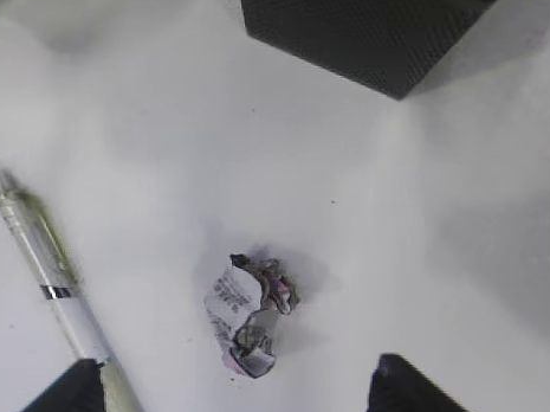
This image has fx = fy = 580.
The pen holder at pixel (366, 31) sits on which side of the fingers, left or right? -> right
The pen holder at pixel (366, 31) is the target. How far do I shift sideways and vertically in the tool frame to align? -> 4.4 cm right, then 6.0 cm up
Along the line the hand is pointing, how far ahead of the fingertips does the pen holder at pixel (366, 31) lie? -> approximately 9.3 cm
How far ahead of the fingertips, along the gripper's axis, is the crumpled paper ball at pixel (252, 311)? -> approximately 9.2 cm
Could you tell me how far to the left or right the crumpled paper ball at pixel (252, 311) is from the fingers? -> 0.9 cm right
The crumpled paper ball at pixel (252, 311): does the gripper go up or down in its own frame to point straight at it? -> down
